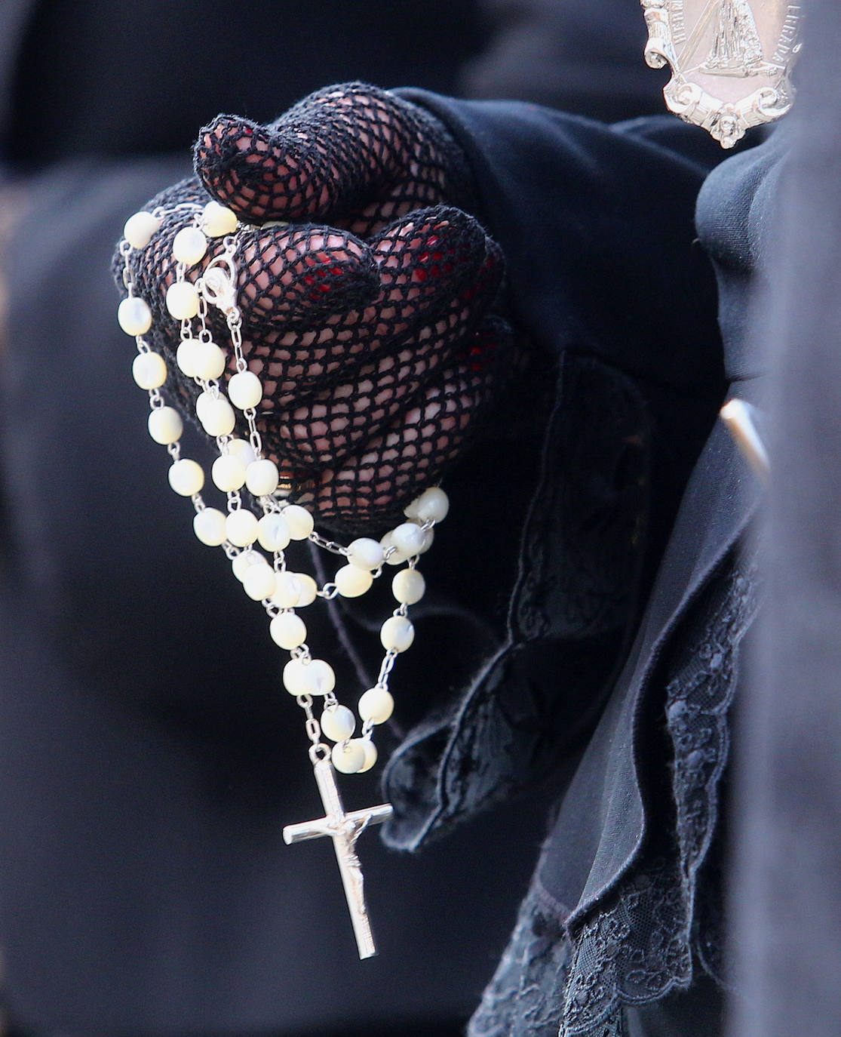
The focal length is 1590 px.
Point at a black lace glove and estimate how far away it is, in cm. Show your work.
Position in the image: (350, 296)
Endpoints: (306, 100), (396, 513)
Span in pixels = √((396 - 306)² + (513 - 100)²) = 423 px
Real span ≈ 9.0 cm
Distance from the camera = focal length × real span / span in pixels = 1590 × 9.0 / 423 = 33.8 cm
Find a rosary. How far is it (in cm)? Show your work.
Position in the image: (273, 518)
Endpoints: (159, 211), (371, 953)
Span in pixels = √((371 - 159)² + (953 - 211)²) = 772 px
Real span ≈ 16.9 cm
Distance from the camera = focal length × real span / span in pixels = 1590 × 16.9 / 772 = 34.8 cm
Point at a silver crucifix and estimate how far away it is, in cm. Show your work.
Position in the image: (343, 846)
Endpoints: (318, 757), (370, 956)
Span in pixels = √((370 - 318)² + (956 - 757)²) = 206 px
Real span ≈ 4.6 cm
Distance from the camera = focal length × real span / span in pixels = 1590 × 4.6 / 206 = 35.5 cm
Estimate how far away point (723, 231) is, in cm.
32.9
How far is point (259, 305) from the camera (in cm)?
32.0
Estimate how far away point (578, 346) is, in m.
0.363
